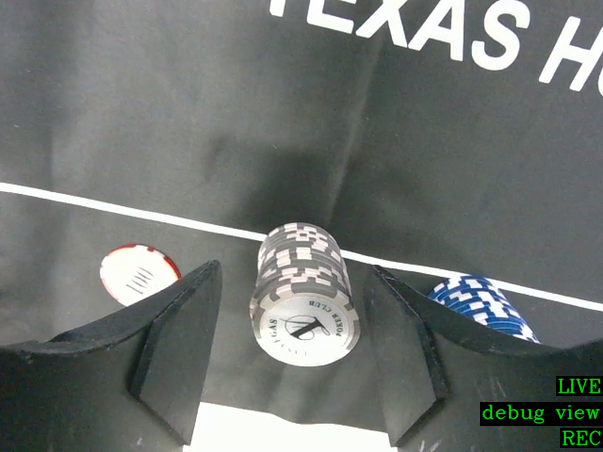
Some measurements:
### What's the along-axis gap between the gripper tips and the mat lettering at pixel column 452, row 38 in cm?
Estimated 5.7cm.

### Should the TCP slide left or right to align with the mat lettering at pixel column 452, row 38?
Easy: right.

